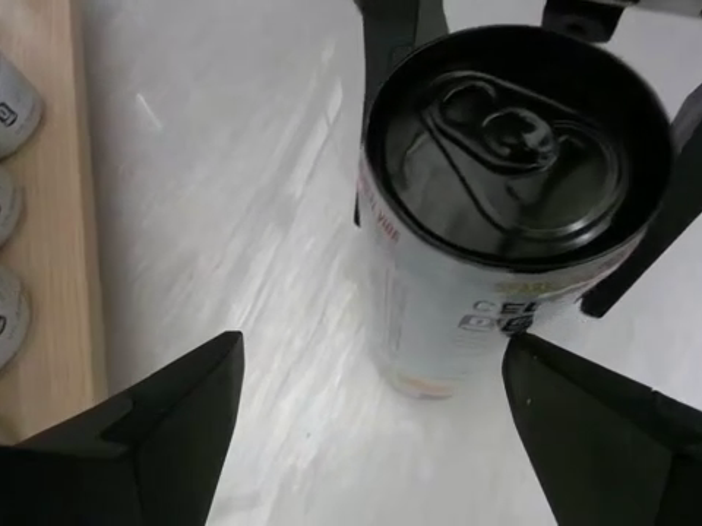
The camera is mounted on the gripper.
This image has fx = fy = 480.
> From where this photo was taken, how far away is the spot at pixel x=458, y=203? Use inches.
Approximately 3.6 inches
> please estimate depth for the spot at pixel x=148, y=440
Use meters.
Approximately 0.061 meters
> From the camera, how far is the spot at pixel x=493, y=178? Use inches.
Approximately 3.6 inches
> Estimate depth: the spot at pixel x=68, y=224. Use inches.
Approximately 8.7 inches
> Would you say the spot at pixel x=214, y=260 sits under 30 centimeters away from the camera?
Yes
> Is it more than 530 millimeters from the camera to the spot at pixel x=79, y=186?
No
